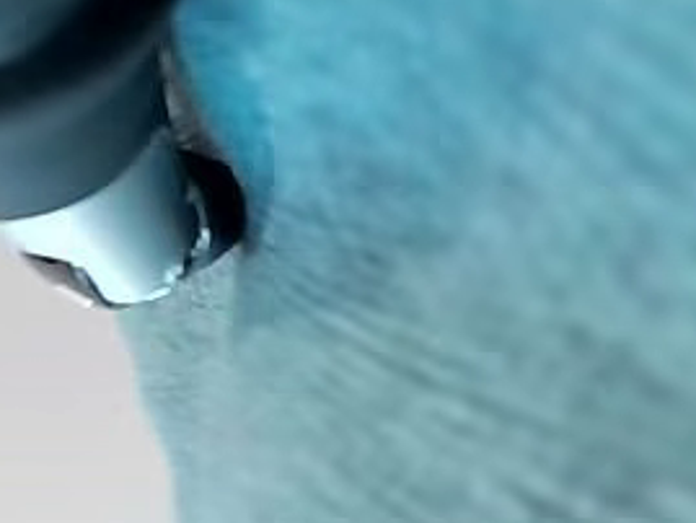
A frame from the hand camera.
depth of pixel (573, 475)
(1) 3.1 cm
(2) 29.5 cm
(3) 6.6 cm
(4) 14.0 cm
3
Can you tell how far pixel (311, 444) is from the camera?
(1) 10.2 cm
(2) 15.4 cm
1
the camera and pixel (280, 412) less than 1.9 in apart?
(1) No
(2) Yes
1
